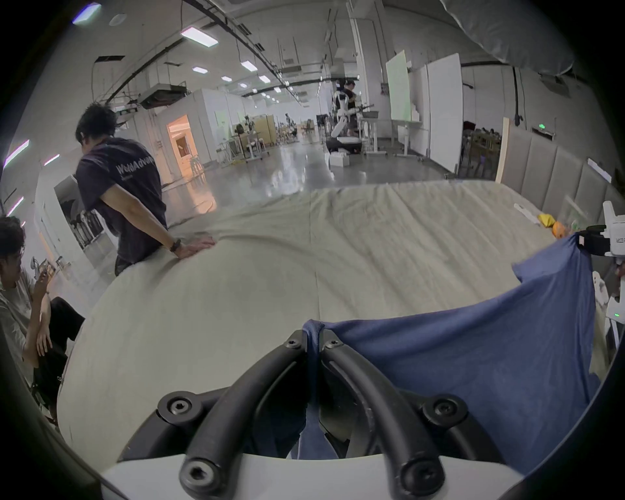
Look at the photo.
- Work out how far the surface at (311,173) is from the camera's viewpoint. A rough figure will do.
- I'd say 267cm.
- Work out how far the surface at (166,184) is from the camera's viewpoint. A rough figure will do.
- I'd say 505cm.
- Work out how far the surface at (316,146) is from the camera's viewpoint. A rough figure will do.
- I'd say 446cm.
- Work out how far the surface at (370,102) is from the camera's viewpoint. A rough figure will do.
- I'd say 375cm.
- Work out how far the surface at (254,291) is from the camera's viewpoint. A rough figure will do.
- I'd say 39cm.
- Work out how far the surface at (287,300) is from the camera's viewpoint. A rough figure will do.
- I'd say 36cm.
